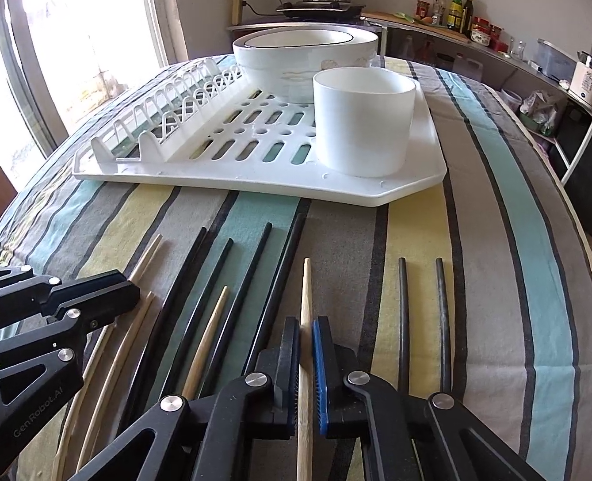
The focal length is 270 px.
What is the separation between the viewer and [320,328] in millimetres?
103

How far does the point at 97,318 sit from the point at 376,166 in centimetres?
18.1

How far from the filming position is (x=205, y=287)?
0.139m

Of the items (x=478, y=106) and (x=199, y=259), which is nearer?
(x=199, y=259)

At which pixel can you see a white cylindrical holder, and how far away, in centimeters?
[364,120], 14.0 centimeters

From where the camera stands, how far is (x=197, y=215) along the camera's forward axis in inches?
6.90

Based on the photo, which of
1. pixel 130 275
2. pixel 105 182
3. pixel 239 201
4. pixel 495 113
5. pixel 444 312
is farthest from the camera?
pixel 495 113

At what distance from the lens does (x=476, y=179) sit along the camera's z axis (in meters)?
0.189

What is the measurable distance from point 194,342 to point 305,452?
0.074 metres

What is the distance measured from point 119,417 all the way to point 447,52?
5.157ft

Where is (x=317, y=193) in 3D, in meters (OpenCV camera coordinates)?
(0.013, -0.028, 0.159)

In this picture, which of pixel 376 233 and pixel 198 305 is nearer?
pixel 198 305

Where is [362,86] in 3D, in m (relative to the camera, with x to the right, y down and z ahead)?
(0.047, -0.111, 0.169)

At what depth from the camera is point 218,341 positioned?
0.122 metres

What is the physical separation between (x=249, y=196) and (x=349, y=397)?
0.144m

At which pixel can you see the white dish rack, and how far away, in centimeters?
(261, 182), 16.5 centimeters

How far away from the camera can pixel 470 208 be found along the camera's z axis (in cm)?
16.9

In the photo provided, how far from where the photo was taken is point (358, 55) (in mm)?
198

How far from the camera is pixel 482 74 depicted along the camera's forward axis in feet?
2.937
